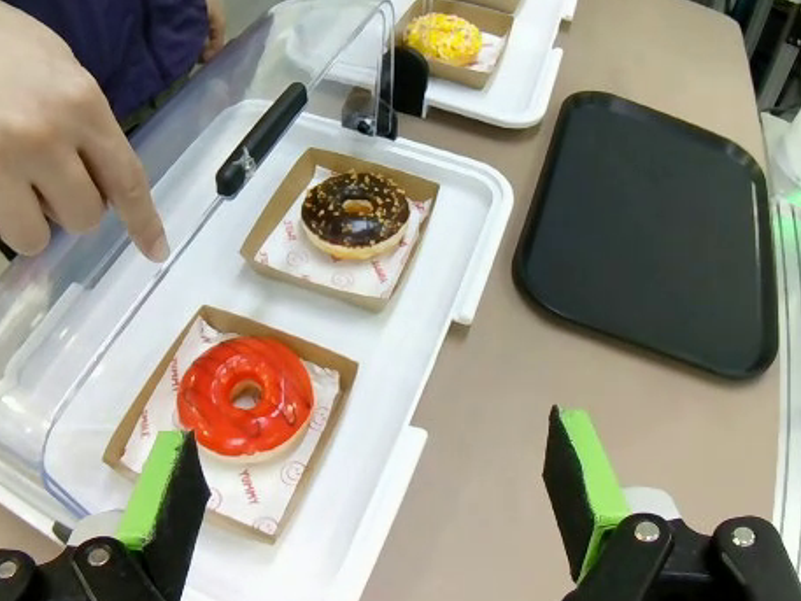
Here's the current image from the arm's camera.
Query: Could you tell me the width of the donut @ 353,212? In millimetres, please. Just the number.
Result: 91
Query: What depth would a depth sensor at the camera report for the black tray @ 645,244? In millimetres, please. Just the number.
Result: 560
